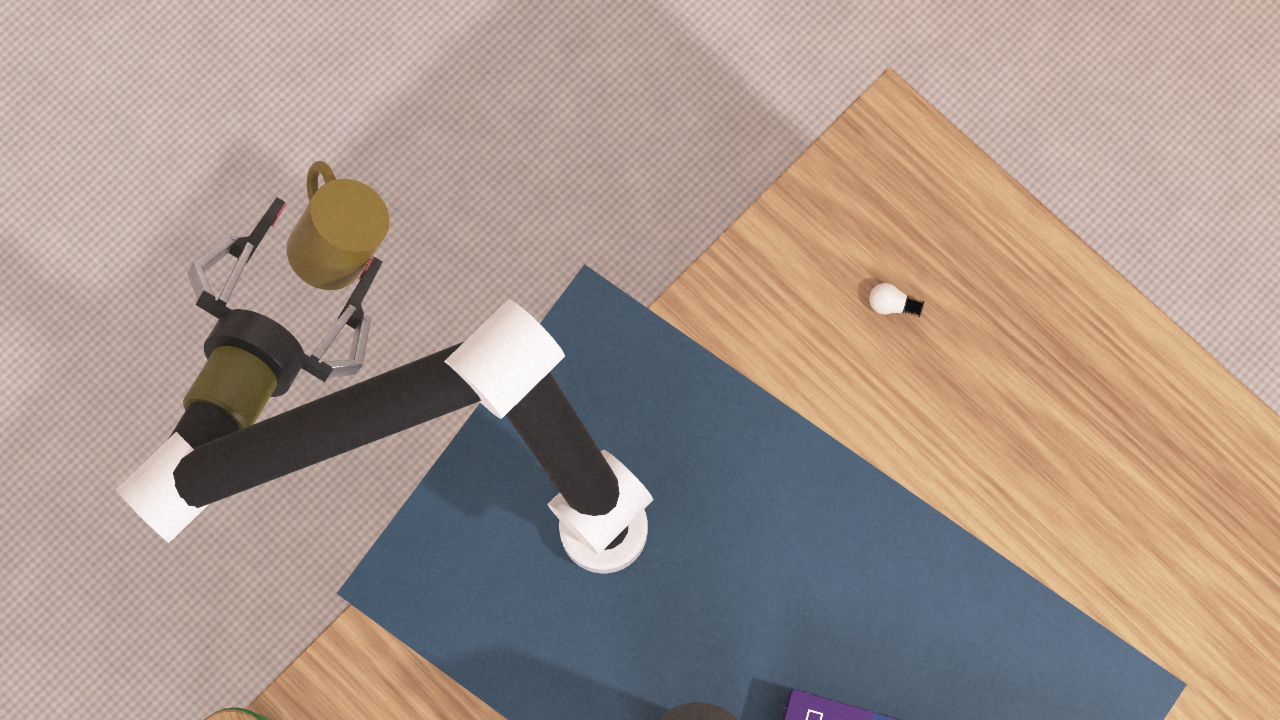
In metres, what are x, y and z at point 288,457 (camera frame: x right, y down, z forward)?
(-0.270, 0.075, 1.712)

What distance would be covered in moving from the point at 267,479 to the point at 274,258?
1072 mm

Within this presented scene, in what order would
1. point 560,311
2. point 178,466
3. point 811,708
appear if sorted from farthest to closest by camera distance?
1. point 560,311
2. point 811,708
3. point 178,466

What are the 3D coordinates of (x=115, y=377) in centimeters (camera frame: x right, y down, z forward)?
(-64.4, 2.1, 273.8)

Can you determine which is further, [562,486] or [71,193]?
[71,193]

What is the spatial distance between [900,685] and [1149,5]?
119.6cm

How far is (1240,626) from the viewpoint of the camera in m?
2.017

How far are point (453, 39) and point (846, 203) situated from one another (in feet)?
2.906

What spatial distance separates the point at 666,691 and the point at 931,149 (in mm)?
571

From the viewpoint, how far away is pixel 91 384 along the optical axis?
2.736 meters

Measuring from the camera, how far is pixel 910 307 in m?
2.065

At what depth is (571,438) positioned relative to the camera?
1740mm

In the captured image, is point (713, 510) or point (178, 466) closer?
point (178, 466)

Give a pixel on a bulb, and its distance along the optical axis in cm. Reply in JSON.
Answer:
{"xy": [893, 301], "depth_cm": 206.0}

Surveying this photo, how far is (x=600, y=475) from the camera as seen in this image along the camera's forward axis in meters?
1.811

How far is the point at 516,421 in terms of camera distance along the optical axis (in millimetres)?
1696

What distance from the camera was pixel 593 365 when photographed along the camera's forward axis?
2.073 m

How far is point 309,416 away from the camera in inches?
66.95
